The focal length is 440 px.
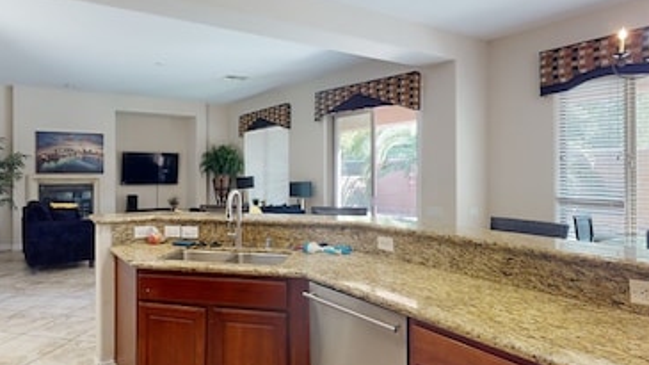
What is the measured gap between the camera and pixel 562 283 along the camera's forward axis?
1.81 meters

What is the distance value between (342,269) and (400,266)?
31cm

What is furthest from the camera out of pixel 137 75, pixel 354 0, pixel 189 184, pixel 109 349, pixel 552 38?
pixel 189 184

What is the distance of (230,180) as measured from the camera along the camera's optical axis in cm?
912

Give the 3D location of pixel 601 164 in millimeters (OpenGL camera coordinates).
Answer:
(2526, 177, -4495)

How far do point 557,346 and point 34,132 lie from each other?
8503 millimetres

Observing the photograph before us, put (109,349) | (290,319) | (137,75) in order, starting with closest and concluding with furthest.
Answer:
1. (290,319)
2. (109,349)
3. (137,75)

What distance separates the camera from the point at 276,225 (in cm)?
291

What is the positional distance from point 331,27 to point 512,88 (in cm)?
232

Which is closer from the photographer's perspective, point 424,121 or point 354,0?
point 354,0

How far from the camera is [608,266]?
5.57 feet

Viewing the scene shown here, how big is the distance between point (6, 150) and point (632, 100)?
8.79 m

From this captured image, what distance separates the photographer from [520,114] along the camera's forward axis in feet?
16.3

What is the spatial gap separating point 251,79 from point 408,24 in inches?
132

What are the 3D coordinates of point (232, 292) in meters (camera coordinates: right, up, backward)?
(-0.49, -0.57, -2.25)

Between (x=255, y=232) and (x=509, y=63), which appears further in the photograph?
(x=509, y=63)

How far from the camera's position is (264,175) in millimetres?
8945

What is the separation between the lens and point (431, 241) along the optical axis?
2326 mm

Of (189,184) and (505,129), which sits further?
(189,184)

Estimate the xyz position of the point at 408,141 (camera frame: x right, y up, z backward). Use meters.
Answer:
(1.06, 0.55, -6.06)

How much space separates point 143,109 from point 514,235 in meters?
8.04

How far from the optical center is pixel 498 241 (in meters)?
2.06

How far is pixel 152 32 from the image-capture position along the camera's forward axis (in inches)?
180
